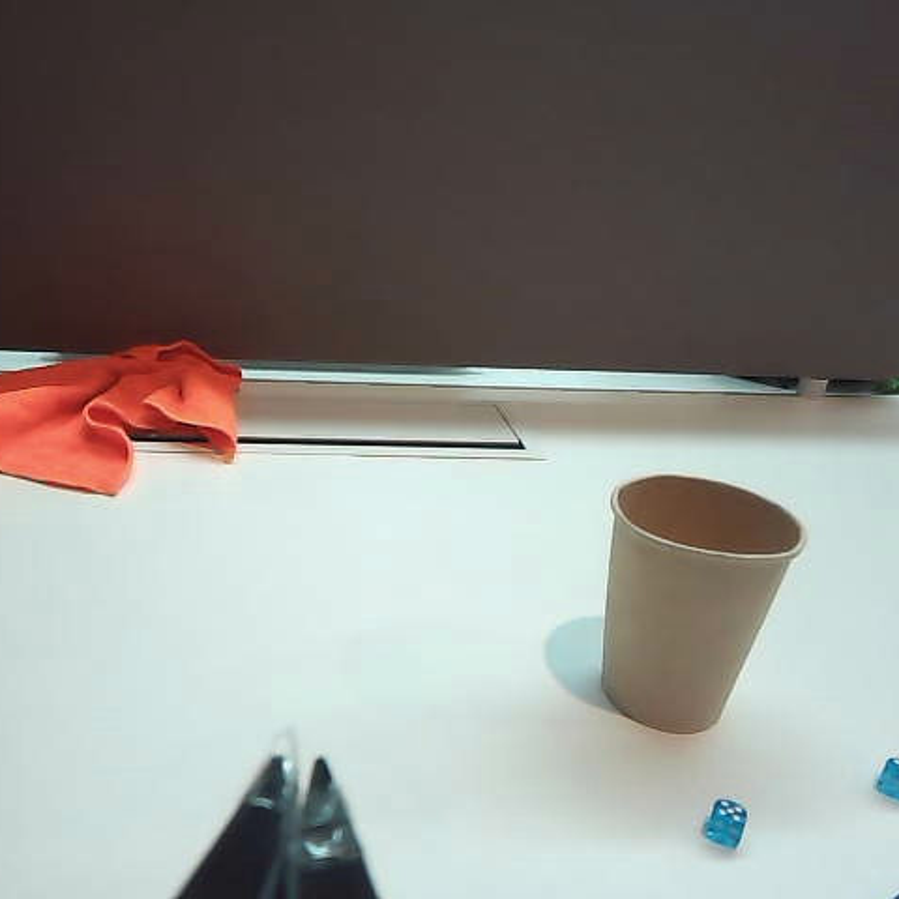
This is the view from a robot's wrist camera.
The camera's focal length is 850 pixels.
Operator: Relative to the blue dice near [725, 823], where is the orange cloth near [55, 422] along the camera's left/right, up/down and forward/back axes?
Robot: 34.7cm left, 15.5cm up, 27.4cm forward
Operator: Starting from the cup, which way in the image do you go to reach the blue dice: up or down?
Robot: Down
Operator: Across the image, toward the orange cloth near [55, 422], which way does the cup need to go? Left or right?
Robot: Left
